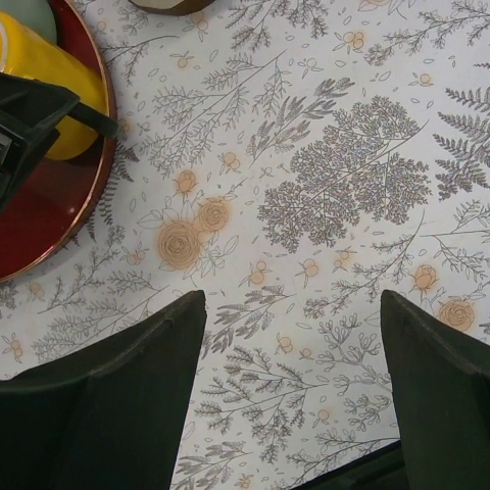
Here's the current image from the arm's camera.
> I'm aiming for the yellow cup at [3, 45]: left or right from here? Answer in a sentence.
The answer is left.
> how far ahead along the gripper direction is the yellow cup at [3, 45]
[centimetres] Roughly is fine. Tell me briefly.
About 20 cm.
